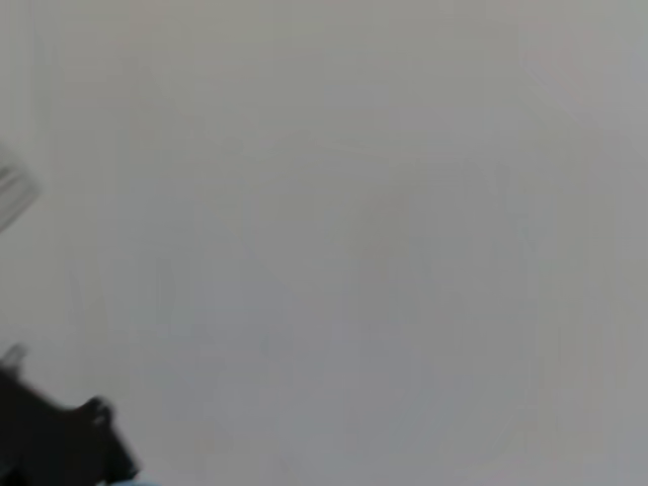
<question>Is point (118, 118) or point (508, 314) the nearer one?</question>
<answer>Point (508, 314)</answer>
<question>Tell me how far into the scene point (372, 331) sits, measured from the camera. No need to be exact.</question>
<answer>18 inches</answer>
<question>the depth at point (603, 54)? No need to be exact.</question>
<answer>13 inches</answer>
